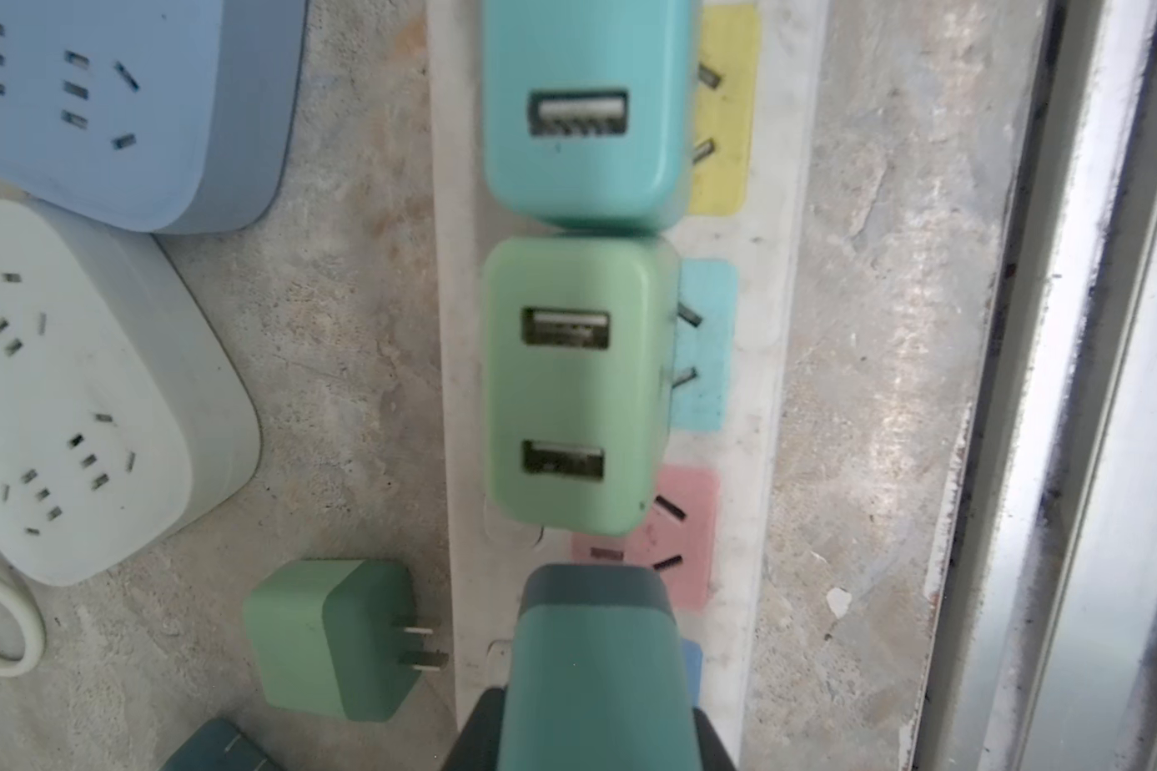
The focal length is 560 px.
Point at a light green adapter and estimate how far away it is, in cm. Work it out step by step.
Location: (574, 385)
Opposite edges: (577, 531), (582, 237)
Size in the image = √((582 − 577)² + (531 − 237)²) = 294 px
Actual size ≈ 4.0 cm
Depth = focal length × actual size ÷ size in the image = 560 × 4.0 ÷ 294 = 7.6 cm
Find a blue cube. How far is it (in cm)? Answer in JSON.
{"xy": [65, 38], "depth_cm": 13.1}
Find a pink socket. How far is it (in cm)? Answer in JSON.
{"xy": [680, 541], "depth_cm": 13.0}
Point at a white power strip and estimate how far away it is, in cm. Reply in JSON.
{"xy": [767, 350], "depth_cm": 11.4}
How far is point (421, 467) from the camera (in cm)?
17.5
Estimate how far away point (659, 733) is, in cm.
7.1
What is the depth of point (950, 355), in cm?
13.5
